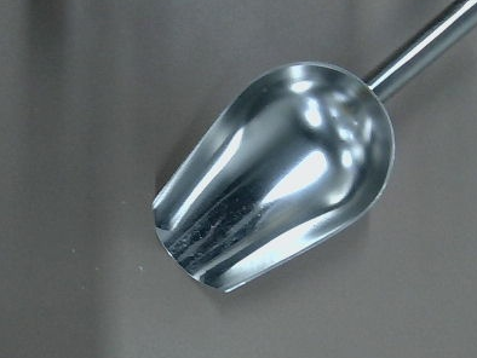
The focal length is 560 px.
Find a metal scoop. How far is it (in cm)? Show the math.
Pixel: (293, 162)
Edges: (293, 64), (391, 162)
Size in the image = sqrt((391 - 293)^2 + (162 - 64)^2) = 139 px
Real size: about 7.8 cm
Distance = focal length * real size / size in the image = 560 * 7.8 / 139 = 31.4 cm
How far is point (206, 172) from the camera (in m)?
0.33
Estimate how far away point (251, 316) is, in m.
0.35
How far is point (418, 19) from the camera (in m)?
0.35
